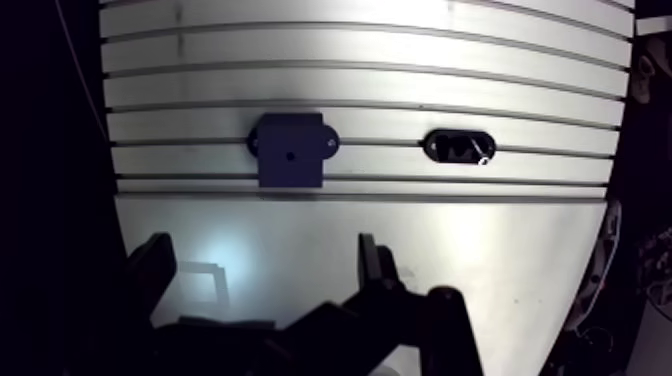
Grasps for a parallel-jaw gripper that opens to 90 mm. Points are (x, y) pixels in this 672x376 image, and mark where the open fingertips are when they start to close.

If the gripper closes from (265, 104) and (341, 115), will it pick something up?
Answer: No

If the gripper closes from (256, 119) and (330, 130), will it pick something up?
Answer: Yes

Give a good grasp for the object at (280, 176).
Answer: [[254, 148], [329, 148]]

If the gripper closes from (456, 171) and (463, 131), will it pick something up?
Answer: Yes

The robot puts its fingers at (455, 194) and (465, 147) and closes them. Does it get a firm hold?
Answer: No

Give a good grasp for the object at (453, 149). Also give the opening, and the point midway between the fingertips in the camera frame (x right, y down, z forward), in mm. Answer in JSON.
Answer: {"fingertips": [[467, 129], [467, 175]], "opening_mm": 64, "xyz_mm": [179, -60, 483]}

